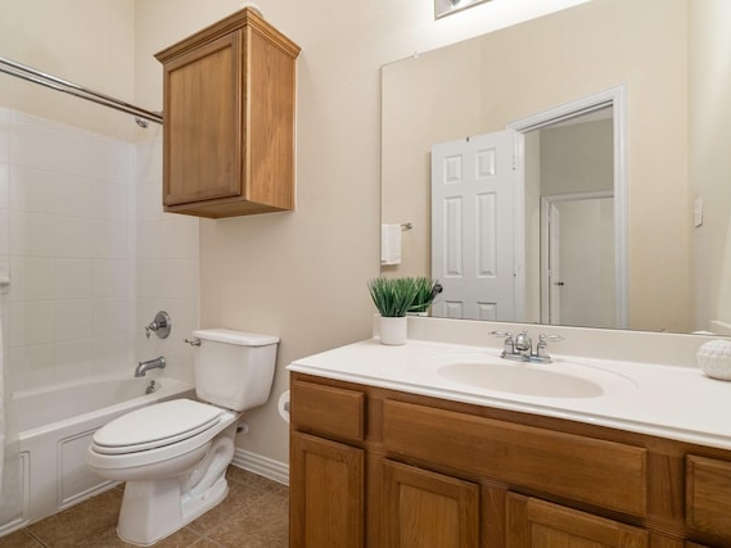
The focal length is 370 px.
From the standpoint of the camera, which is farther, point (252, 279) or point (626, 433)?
point (252, 279)

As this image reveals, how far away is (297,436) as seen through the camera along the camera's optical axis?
107 cm

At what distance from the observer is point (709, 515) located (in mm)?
595

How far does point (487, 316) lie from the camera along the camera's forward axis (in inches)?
51.8

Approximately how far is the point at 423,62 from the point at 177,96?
1.15 meters

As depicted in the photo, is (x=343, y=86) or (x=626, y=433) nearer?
(x=626, y=433)

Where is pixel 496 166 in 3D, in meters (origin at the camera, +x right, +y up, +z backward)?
(0.47, 0.39, -1.30)

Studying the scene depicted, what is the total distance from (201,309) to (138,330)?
661 millimetres

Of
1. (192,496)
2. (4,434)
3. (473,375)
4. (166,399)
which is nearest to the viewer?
(473,375)

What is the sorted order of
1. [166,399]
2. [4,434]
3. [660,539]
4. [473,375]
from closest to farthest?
[660,539]
[473,375]
[4,434]
[166,399]

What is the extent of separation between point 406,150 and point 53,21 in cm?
224

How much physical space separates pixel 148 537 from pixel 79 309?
141 cm

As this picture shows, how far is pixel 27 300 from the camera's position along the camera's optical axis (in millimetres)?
1993

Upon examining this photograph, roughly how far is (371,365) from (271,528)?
97 cm

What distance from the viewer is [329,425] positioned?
3.31 ft

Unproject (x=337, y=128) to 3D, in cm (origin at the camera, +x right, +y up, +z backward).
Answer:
(-12, 65, -164)

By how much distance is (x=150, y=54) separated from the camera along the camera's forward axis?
7.76ft

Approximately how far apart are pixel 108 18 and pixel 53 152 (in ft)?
3.20

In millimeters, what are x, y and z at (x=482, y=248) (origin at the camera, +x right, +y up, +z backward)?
(429, 94, -1328)

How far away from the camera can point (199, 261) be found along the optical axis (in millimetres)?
2121

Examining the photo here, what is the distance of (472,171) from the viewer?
4.43ft

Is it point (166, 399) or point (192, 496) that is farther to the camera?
point (166, 399)

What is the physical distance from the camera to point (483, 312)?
1323mm
